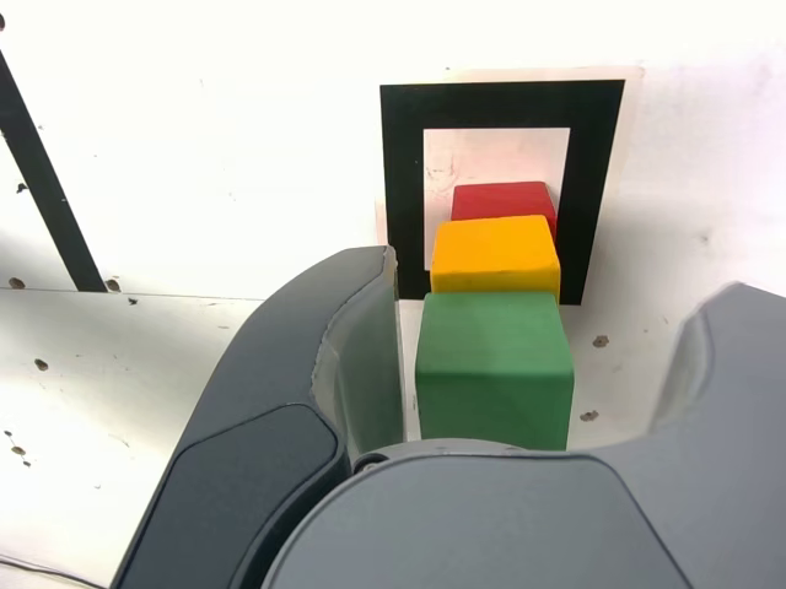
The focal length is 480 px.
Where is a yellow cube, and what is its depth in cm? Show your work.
Position in the image: (495, 250)
Edge pixels: (433, 248), (558, 259)
Size in the image = sqrt((558 - 433)^2 + (259 - 248)^2) = 125 px
Actual size: about 3.9 cm
Distance from the camera = focal length * actual size / size in the image = 480 * 3.9 / 125 = 15.0 cm
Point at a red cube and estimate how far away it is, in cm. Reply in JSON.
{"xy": [501, 199], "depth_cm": 20.0}
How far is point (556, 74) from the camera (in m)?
0.188
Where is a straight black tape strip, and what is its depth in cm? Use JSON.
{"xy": [43, 184], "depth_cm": 24.8}
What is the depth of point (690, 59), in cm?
17.9
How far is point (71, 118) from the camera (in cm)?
22.6
